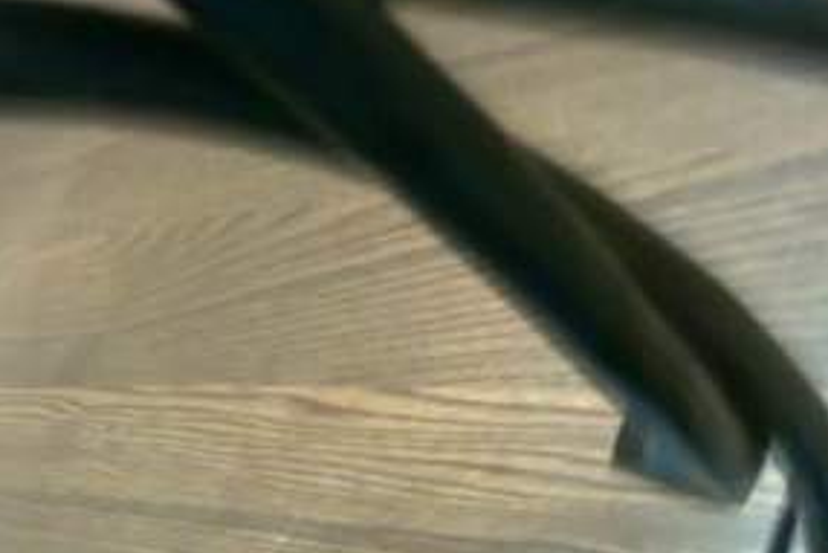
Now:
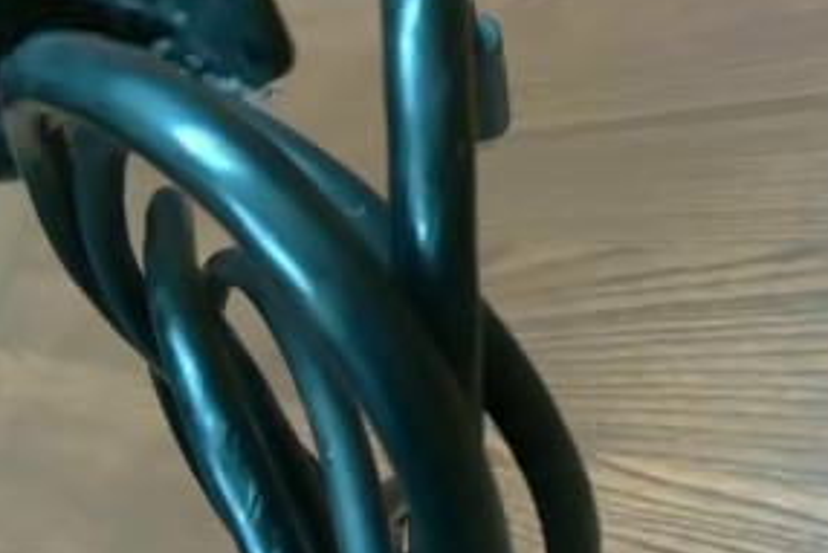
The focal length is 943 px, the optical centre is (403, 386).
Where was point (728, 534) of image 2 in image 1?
[538, 442]
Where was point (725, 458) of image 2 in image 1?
[528, 374]
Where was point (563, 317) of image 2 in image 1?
[366, 265]
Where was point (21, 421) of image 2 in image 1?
out of view
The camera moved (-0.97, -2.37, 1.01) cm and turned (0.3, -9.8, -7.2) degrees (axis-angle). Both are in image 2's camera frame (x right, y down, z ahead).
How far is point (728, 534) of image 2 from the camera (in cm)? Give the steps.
In image 1: (538, 442)
Lens distortion: small
Corrected for the turn = (538, 442) rotated by (-0.3, 9.8, 7.2) degrees = (699, 477)
Parallax in y = 477 − 534 = -57 px
Pixels from centre = 477 − 386 = 91 px
Depth = (focal length × move down − pixels from centre × move ahead) / parallax = (943 × (-2.37) − 91 × 1.01) / (-57) = (-2234.91 − 91.91) / (-57) = -2326.82 / (-57) = 40.8 cm
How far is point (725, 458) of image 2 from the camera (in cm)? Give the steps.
In image 1: (528, 374)
Lens distortion: small
Corrected for the turn = (528, 374) rotated by (-0.3, 9.8, 7.2) degrees = (697, 405)
Parallax in y = 405 − 458 = -53 px
Pixels from centre = 405 − 386 = 19 px
Depth = (focal length × move down − pixels from centre × move ahead) / parallax = (943 × (-2.37) − 19 × 1.01) / (-53) = (-2234.91 − 19.19) / (-53) = -2254.1 / (-53) = 42.5 cm
